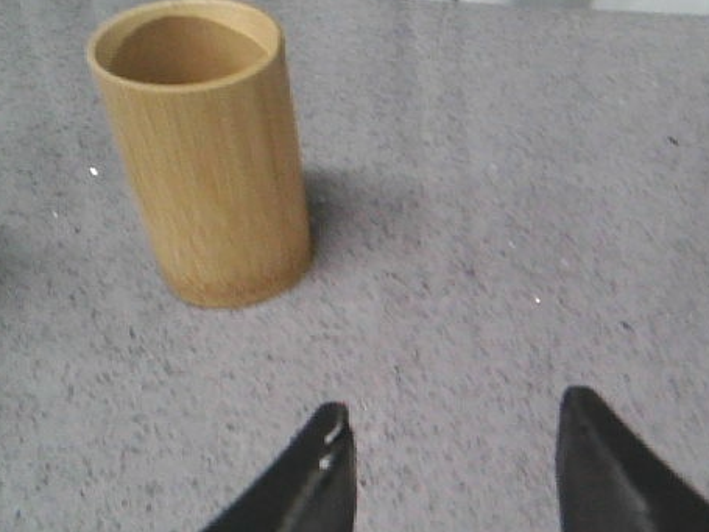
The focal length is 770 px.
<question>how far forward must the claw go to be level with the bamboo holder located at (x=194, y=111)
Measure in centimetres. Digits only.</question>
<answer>19.6</answer>
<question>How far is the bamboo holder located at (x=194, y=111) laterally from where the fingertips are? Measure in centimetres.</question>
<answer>left: 10.3</answer>
